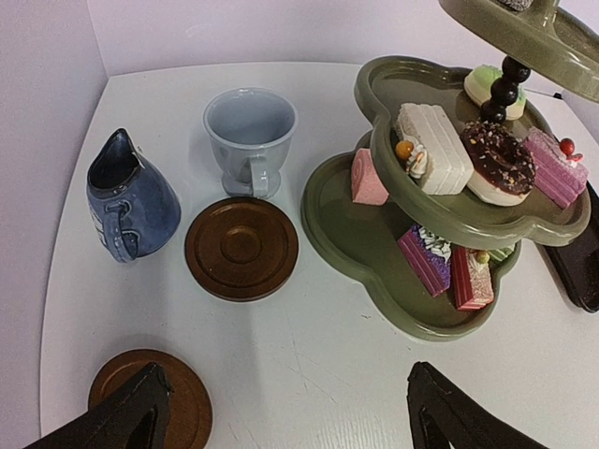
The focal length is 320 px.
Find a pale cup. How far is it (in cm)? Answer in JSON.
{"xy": [249, 131], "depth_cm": 32.5}
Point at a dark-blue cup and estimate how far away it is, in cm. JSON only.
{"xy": [131, 201], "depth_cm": 24.6}
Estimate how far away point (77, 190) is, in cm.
32.8
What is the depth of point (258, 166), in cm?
26.1
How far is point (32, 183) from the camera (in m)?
0.255
